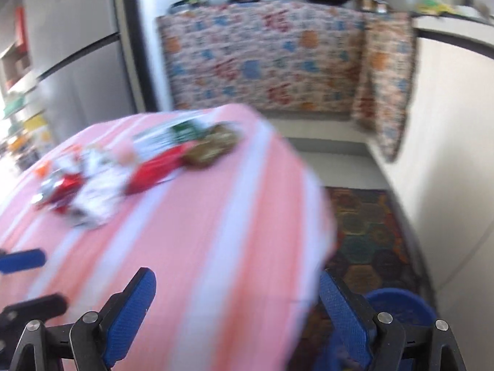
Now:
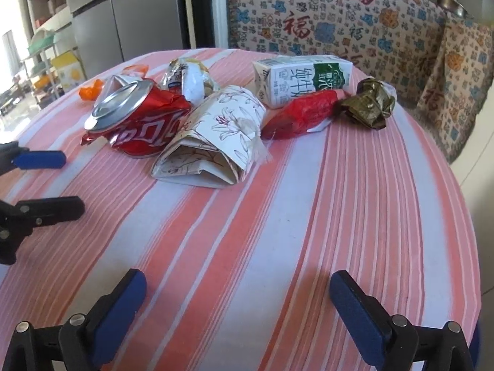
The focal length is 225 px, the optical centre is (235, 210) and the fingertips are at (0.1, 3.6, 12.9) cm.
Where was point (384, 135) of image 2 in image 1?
[218, 168]
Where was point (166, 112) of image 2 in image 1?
[75, 187]
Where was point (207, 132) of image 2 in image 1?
[81, 200]
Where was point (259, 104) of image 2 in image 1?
[124, 172]
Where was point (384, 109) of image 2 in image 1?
[224, 146]
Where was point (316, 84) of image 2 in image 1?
[176, 141]
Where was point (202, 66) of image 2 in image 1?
[101, 148]
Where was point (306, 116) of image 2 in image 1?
[153, 173]
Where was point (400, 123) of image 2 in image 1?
[248, 151]
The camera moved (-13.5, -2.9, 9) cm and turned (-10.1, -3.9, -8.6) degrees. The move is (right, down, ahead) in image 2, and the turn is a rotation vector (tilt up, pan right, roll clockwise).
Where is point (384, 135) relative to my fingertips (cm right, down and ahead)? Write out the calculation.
Same point in image 1: (218, 168)
Lens distortion: too large to triangulate
Depth ≈ 18.0 cm
Right of the camera ≈ 15.0 cm
Down from the camera ≈ -7.5 cm
From the fingertips = (right, down, depth) - fingertips = (15.0, -7.5, 18.0) - (0.1, 3.6, 12.9) = (14.9, -11.1, 5.1) cm
Between the fingers? no
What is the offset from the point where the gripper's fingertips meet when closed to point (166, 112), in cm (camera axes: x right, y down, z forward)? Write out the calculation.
Same point in image 1: (75, 187)
Lens distortion: too large to triangulate
Depth ≈ 14.9 cm
Right of the camera ≈ -5.1 cm
Down from the camera ≈ -7.2 cm
From the fingertips = (right, down, depth) - fingertips = (-5.1, -7.2, 14.9) - (0.1, 3.6, 12.9) = (-5.2, -10.8, 2.0) cm
Between the fingers? no
